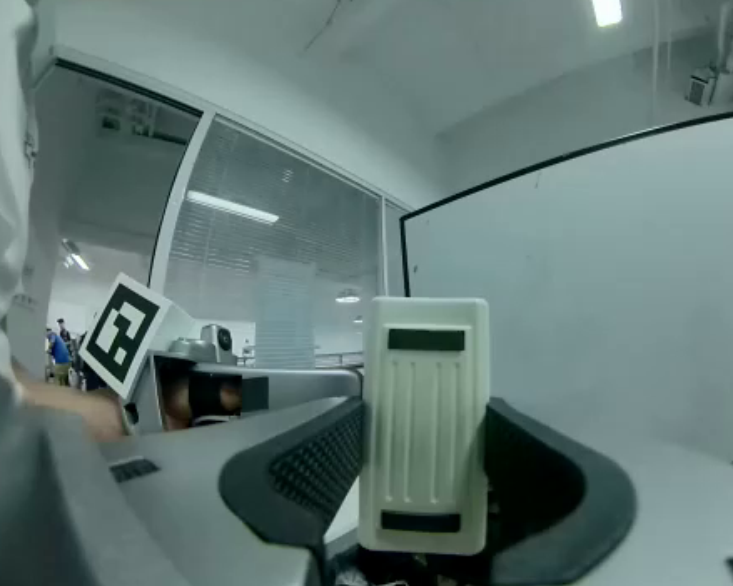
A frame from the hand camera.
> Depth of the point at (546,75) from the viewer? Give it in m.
About 1.665 metres.
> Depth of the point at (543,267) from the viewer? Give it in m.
About 0.540 metres.
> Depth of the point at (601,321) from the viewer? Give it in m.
About 0.424 metres.
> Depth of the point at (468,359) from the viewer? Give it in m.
About 0.097 metres.
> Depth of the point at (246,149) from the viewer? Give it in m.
About 1.236 metres.
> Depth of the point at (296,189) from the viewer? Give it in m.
About 1.434 metres.
